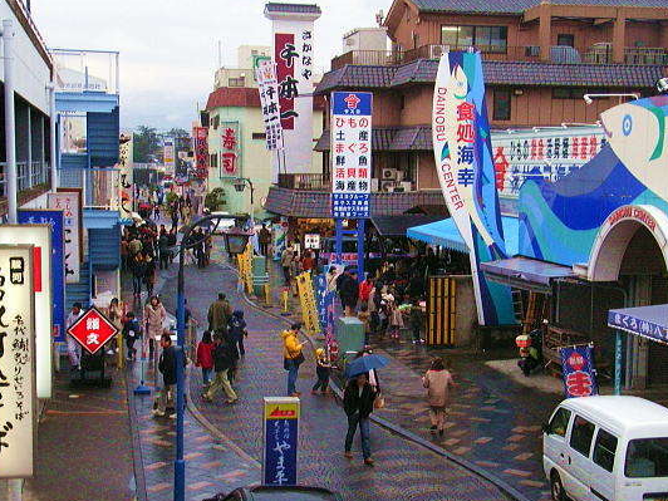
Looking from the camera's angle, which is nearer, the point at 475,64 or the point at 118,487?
the point at 118,487

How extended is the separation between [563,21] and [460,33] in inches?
221

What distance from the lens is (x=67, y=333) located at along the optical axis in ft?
68.7

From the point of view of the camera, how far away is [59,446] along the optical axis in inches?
675

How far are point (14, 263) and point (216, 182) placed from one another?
6983 cm

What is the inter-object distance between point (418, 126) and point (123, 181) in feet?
58.4

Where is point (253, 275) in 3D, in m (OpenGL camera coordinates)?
(-3.09, -0.96, -37.56)

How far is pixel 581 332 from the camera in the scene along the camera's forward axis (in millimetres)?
22811

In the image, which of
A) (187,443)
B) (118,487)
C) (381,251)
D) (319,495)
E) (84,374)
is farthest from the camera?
(381,251)

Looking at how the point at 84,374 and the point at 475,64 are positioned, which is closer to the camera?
the point at 84,374

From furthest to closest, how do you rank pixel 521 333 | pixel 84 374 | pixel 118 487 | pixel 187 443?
pixel 521 333 > pixel 84 374 > pixel 187 443 > pixel 118 487

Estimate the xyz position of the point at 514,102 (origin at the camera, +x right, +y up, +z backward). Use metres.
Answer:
(8.30, 6.82, -45.28)

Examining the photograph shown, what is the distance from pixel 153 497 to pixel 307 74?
37.1 metres

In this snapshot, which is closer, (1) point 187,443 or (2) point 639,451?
(2) point 639,451

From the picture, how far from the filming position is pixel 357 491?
15.2 metres

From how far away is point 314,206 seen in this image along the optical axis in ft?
146

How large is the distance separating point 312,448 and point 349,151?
1507 centimetres

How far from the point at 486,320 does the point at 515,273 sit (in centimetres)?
342

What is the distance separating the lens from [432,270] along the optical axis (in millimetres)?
35051

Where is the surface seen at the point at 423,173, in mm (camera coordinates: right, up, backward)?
(4153, 3542, -45486)

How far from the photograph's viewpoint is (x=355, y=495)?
49.3ft

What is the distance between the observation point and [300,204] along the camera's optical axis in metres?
44.6

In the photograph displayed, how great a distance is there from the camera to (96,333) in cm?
1923
